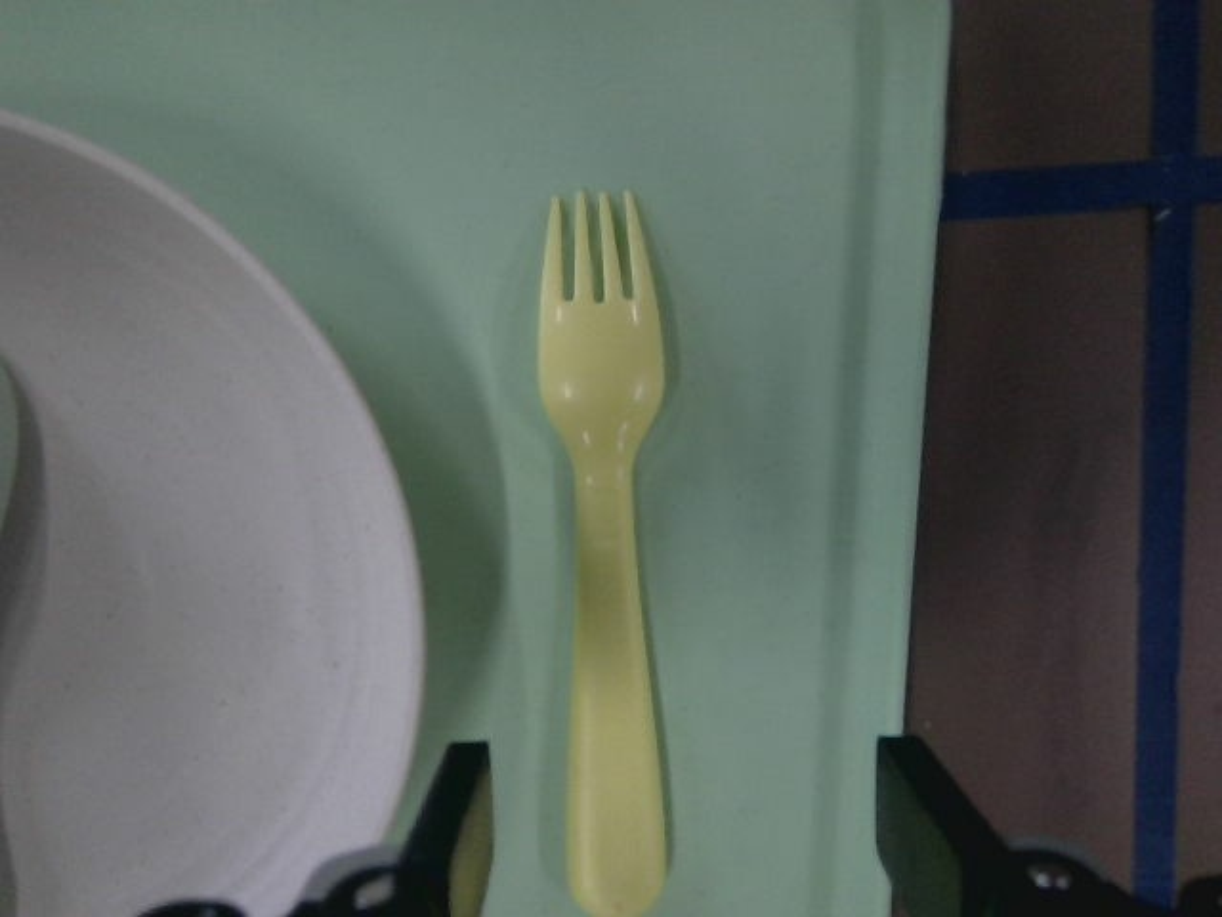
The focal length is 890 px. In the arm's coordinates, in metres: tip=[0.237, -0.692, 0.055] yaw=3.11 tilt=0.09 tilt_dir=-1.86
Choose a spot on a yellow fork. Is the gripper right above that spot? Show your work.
Yellow fork: at (600, 344)
Spot straight below the gripper: (665, 710)
Offset right in the image ~ -0.013 m
Offset up in the image ~ 0.083 m
Image right, in the arm's axes = (cos(yaw), sin(yaw)) = (cos(3.11), sin(3.11)) = (-1.000, 0.032)
Image up, in the arm's axes = (-sin(yaw), cos(yaw)) = (-0.032, -1.000)
Move = offset right * image right + offset up * image up = -0.013 * (-1.000, 0.032) + 0.083 * (-0.032, -1.000) = (0.010, -0.083) m
Goal = tip + move = (0.237, -0.692) + (0.010, -0.083) = (0.247, -0.775) m
Distance to move = sqrt(0.010**2 + (-0.083)**2) = 0.084 m
Lined up (within 0.02 m)? 0.084 >= 0.02, so no
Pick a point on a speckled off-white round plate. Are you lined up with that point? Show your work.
Speckled off-white round plate: at (214, 625)
Spot straight below the gripper: (665, 710)
Offset right in the image ~ -0.101 m
Offset up in the image ~ 0.023 m
Image right, in the arm's axes = (cos(yaw), sin(yaw)) = (cos(3.11), sin(3.11)) = (-1.000, 0.032)
Image up, in the arm's axes = (-sin(yaw), cos(yaw)) = (-0.032, -1.000)
Move = offset right * image right + offset up * image up = -0.101 * (-1.000, 0.032) + 0.023 * (-0.032, -1.000) = (0.100, -0.026) m
Goal = tip + move = (0.237, -0.692) + (0.100, -0.026) = (0.337, -0.718) m
Distance to move = sqrt(0.100**2 + (-0.026)**2) = 0.103 m
Lined up (within 0.02 m)? 0.103 >= 0.02, so no
